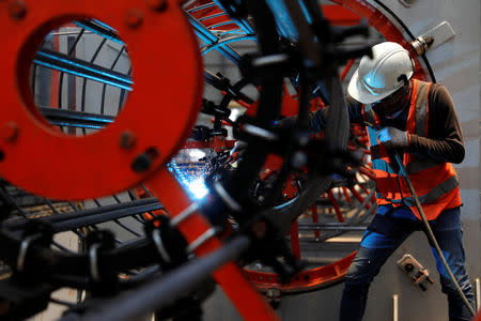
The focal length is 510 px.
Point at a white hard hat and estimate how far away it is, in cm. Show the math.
Location: (381, 73)
Endpoints: (353, 97), (406, 50)
Apparent size = √((406 - 353)² + (97 - 50)²) = 71 px
True size ≈ 31.5 cm
Depth = focal length · true size / apparent size = 510 · 31.5 / 71 = 226.3 cm
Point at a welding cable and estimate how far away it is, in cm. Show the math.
Location: (431, 235)
Endpoints: (394, 152), (471, 315)
Apparent size = √((471 - 394)² + (315 - 152)²) = 180 px
True size ≈ 78.1 cm
Depth = focal length · true size / apparent size = 510 · 78.1 / 180 = 221.3 cm
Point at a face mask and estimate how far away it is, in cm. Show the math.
Location: (393, 103)
Endpoints: (377, 113), (409, 91)
Apparent size = √((409 - 377)² + (113 - 91)²) = 39 px
True size ≈ 17.6 cm
Depth = focal length · true size / apparent size = 510 · 17.6 / 39 = 230.2 cm
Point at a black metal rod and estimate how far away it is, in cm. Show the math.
Location: (93, 212)
Endpoints: (6, 227), (160, 204)
Apparent size = √((160 - 6)² + (227 - 204)²) = 156 px
True size ≈ 63.8 cm
Depth = focal length · true size / apparent size = 510 · 63.8 / 156 = 208.6 cm
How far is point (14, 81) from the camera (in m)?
1.416
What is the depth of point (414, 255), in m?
2.687
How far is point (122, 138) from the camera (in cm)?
136.3
